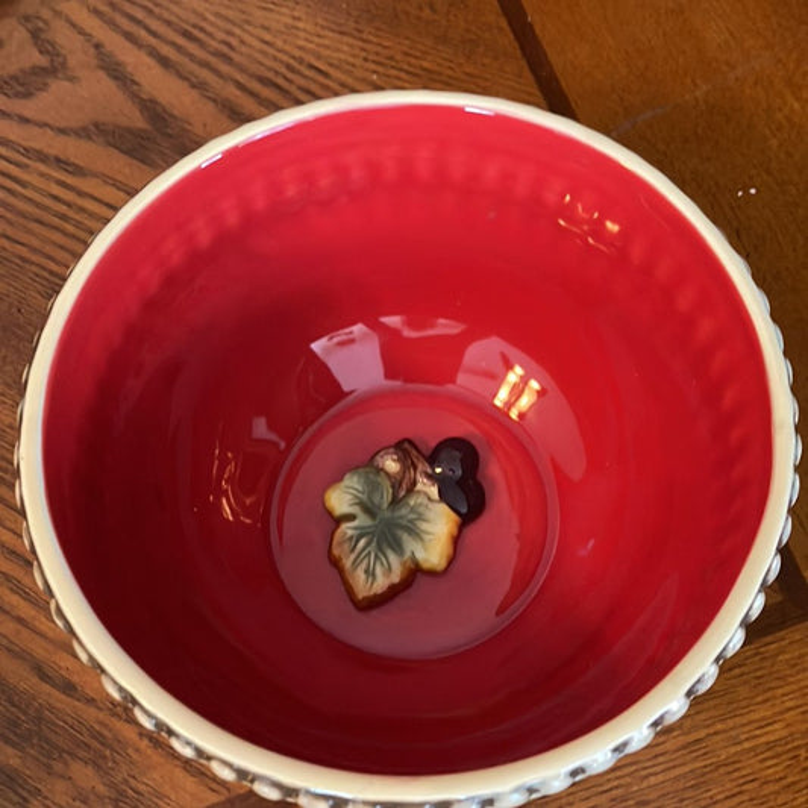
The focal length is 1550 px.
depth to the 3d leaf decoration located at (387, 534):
33.5 centimetres.
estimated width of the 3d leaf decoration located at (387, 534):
3.0 centimetres.
